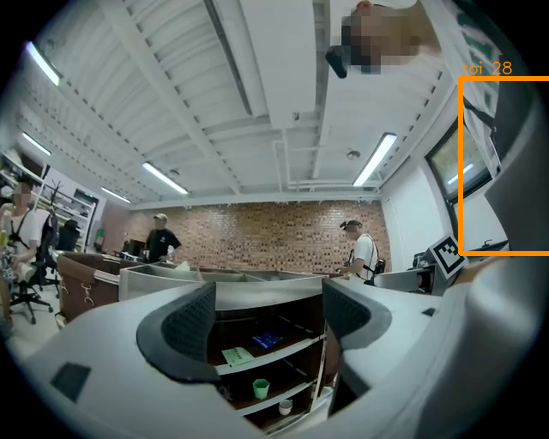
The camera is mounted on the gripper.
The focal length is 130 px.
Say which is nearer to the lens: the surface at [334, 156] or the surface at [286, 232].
the surface at [334, 156]

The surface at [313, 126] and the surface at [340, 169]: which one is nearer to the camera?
the surface at [313, 126]

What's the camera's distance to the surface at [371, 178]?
2.55 metres

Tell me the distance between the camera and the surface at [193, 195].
3.52 metres

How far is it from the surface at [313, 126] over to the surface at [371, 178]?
2.01 metres

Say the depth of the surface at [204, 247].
2.97 metres

